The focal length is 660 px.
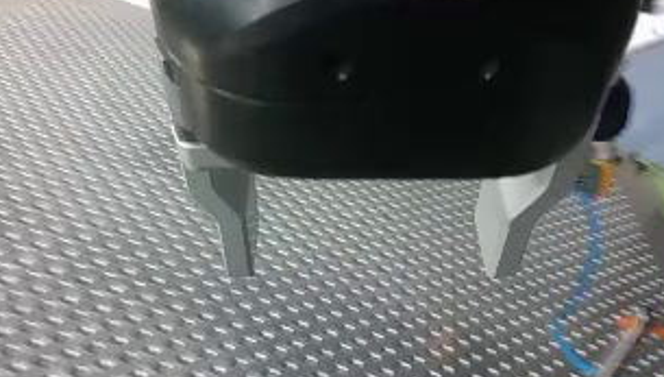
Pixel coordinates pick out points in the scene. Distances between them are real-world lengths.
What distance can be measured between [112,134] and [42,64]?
144 millimetres

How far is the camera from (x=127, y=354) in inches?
14.81

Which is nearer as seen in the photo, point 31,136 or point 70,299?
point 70,299

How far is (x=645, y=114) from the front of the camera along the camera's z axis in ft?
2.85

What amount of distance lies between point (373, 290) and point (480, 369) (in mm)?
94

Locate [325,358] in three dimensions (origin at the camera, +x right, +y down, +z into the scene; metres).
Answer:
(-0.004, 0.107, 0.412)

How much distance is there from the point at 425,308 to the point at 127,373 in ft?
0.72

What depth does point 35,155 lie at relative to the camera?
1.720ft

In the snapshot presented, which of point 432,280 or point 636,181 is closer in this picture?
point 432,280

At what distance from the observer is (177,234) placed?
483 millimetres

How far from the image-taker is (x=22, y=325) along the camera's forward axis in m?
0.38

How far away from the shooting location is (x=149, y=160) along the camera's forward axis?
561 mm

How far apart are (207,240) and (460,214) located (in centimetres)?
25.0

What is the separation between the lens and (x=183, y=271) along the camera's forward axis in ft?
1.48

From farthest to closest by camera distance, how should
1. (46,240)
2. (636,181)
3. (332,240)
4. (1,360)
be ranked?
(636,181)
(332,240)
(46,240)
(1,360)

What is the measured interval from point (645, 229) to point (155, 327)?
0.52 m

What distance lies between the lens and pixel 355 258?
0.52m

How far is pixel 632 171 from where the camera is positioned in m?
0.82

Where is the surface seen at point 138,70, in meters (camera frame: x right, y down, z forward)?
(-0.206, -0.125, 0.712)

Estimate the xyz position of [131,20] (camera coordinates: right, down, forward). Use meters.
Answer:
(-0.249, -0.207, 0.835)

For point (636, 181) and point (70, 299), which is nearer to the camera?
point (70, 299)

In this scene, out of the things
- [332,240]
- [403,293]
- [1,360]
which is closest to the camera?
[1,360]

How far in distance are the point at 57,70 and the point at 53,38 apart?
0.09m
